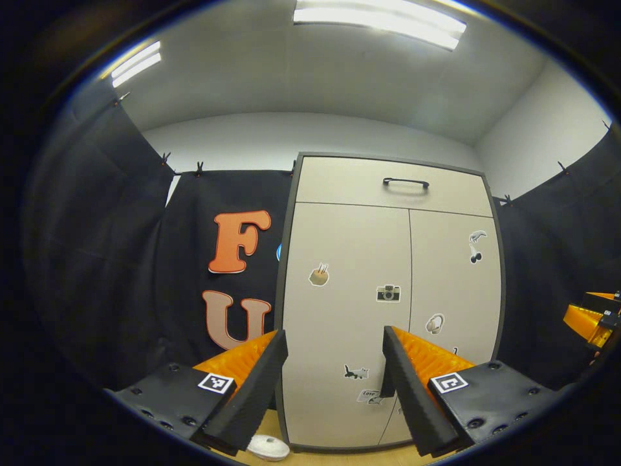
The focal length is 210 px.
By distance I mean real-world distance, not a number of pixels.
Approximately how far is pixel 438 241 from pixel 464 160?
7.372 feet

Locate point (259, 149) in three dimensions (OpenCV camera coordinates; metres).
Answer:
(-0.494, -0.879, 1.764)

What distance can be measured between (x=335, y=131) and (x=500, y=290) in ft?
6.785

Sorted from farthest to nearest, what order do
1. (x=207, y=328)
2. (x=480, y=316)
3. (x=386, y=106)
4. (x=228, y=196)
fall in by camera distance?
1. (x=386, y=106)
2. (x=228, y=196)
3. (x=207, y=328)
4. (x=480, y=316)

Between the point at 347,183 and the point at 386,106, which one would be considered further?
the point at 386,106

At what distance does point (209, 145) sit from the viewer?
1.776m

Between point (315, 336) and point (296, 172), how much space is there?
1.443 feet

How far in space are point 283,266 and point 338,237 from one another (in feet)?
0.444

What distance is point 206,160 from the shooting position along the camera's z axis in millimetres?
1725

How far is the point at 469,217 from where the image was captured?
1.337 ft

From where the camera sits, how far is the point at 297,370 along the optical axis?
1.120ft

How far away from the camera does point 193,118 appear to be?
1.951 meters

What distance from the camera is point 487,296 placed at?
32.0 centimetres

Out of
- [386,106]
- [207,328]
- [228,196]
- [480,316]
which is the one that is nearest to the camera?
[480,316]

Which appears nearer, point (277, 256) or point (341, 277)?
point (341, 277)

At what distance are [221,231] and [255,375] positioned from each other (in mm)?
917

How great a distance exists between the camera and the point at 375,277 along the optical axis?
39.6 centimetres

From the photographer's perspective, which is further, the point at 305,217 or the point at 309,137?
the point at 309,137

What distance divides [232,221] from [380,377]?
0.894 meters

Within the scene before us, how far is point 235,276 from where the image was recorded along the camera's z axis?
830 millimetres

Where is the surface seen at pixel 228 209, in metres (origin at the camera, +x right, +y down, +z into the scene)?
(-0.404, -0.130, 0.956)

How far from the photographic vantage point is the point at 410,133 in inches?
73.53

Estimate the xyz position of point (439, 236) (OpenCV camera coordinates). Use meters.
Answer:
(0.292, 0.009, 0.406)
